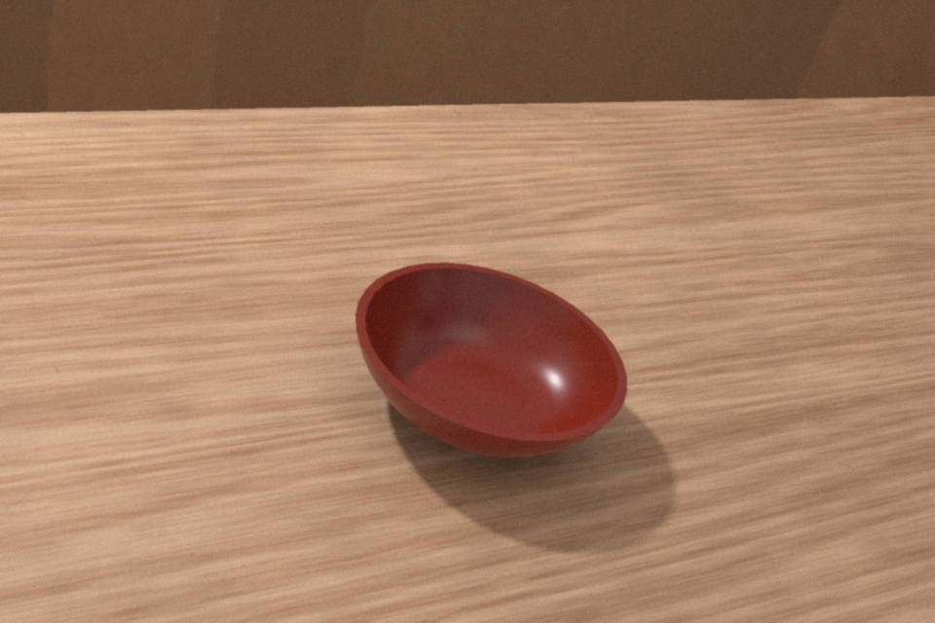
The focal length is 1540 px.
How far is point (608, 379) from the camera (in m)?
0.469
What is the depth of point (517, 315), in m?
0.493
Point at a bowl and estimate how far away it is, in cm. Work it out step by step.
Pixel: (488, 359)
Endpoints: (355, 324), (623, 401)
Apparent size = √((623 − 355)² + (401 − 324)²) = 279 px
True size ≈ 8.2 cm
Distance = focal length × true size / apparent size = 1540 × 8.2 / 279 = 45.3 cm
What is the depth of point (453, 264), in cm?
49.0
